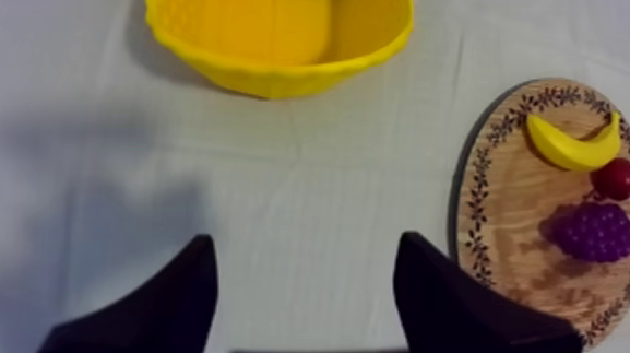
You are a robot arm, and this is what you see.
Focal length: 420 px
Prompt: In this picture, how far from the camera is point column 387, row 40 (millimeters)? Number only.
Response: 293

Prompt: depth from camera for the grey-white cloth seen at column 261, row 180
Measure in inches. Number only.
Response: 14.8

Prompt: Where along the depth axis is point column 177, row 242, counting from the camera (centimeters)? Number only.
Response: 35.8

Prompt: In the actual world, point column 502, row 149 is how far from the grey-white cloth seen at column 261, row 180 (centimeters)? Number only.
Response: 24.5

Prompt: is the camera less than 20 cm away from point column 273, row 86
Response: no

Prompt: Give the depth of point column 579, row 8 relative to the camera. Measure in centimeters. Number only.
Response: 45.3

